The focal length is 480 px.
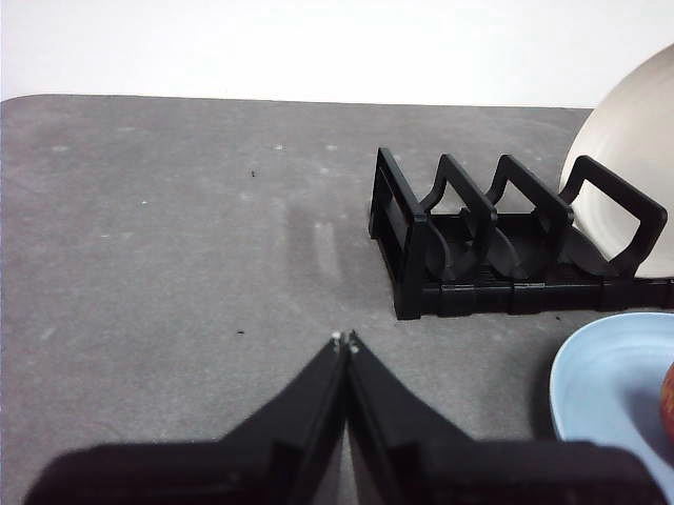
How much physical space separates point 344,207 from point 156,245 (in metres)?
0.17

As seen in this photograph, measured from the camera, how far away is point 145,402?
0.827ft

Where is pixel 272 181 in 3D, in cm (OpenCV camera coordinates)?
(-7.4, -7.3, 48.8)

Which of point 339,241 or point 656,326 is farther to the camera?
point 339,241

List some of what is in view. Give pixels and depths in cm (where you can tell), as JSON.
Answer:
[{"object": "apple", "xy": [668, 405]}, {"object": "cream plate", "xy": [620, 158], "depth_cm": 40.5}]

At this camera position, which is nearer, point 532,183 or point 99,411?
point 99,411

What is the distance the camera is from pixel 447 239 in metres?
0.38

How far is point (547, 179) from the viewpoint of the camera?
54.9 centimetres

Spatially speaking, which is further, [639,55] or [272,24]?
[639,55]

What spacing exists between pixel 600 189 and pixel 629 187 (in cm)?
3.2

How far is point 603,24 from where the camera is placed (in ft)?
2.42

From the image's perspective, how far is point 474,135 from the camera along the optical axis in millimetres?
658

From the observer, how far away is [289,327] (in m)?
0.31

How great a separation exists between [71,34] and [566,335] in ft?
2.33

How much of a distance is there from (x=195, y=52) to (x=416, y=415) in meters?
0.71

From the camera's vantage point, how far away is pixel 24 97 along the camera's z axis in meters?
0.67

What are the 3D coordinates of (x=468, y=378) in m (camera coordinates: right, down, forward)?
(0.073, 0.074, 0.283)

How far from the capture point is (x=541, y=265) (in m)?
0.33
